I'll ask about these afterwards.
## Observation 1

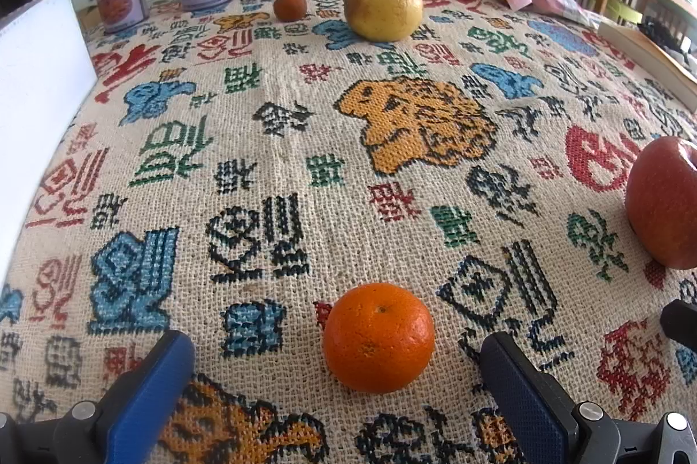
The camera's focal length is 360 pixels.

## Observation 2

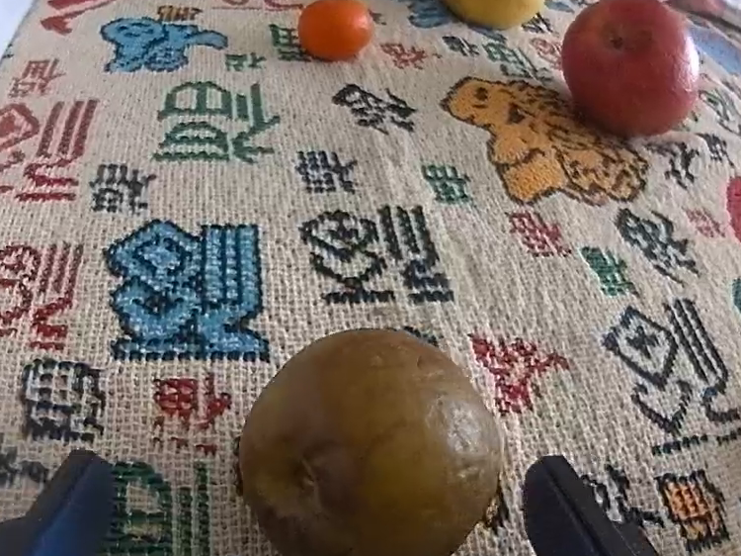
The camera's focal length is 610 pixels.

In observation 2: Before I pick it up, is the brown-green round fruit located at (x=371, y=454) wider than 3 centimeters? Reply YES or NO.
YES
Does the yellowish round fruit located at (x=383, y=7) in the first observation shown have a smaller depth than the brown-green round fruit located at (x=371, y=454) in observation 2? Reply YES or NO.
NO
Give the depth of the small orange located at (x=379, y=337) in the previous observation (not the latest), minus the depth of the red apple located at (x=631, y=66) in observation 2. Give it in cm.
-13.0 centimeters
